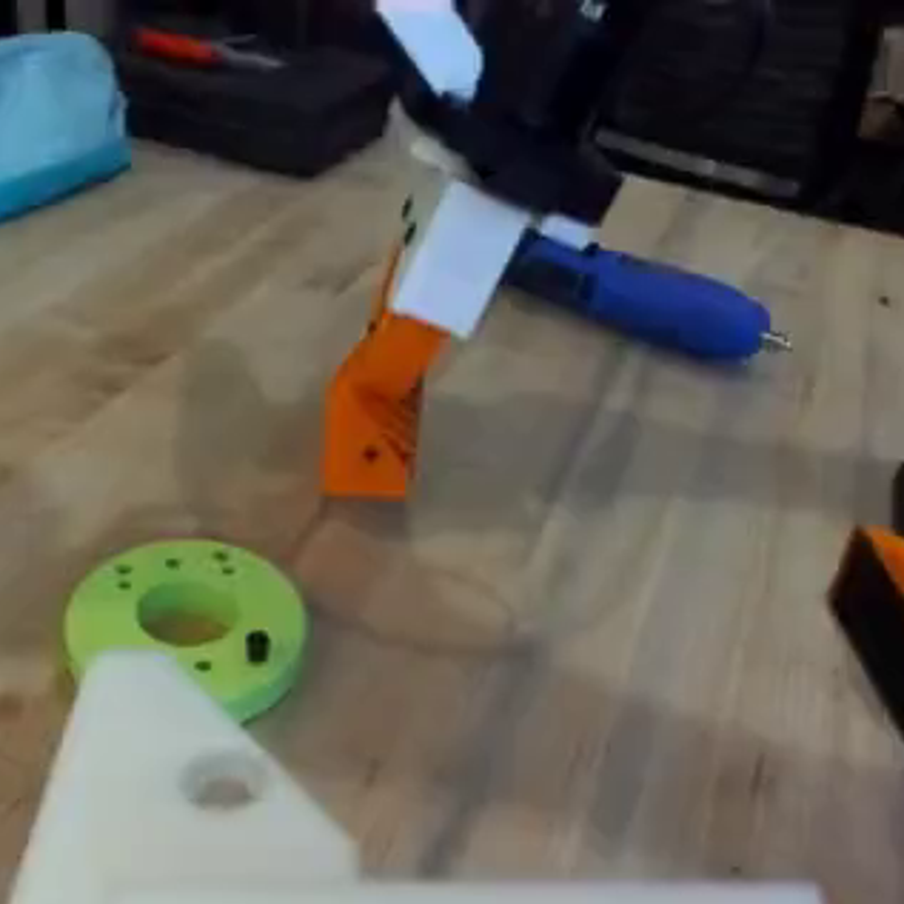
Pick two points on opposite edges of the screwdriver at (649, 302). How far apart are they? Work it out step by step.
True size ≈ 4.8 cm
Edges: (638, 342), (661, 262)
Size in pixels = √((661 − 638)² + (342 − 262)²) = 83 px
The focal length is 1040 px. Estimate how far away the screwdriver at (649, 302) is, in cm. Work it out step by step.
Depth = focal length × true size / size in pixels = 1040 × 4.8 / 83 = 60.1 cm
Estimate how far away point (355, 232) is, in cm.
73.8
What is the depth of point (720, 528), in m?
0.495
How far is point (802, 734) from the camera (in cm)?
39.4
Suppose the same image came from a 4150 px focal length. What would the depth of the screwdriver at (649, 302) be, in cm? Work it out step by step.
Depth = focal length × true size / size in pixels = 4150 × 4.8 / 83 = 240.0 cm
